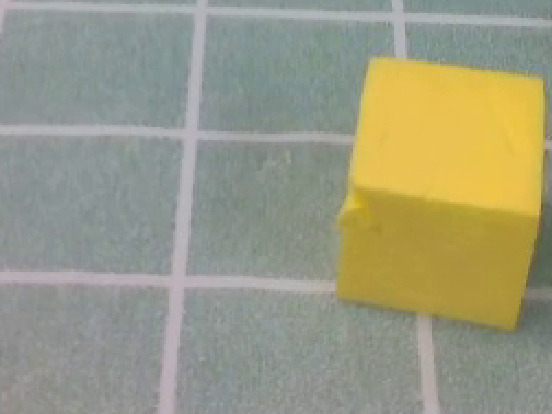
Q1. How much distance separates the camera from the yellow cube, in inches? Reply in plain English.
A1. It's 9.4 inches away.

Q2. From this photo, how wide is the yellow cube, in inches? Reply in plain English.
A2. 1.4 inches

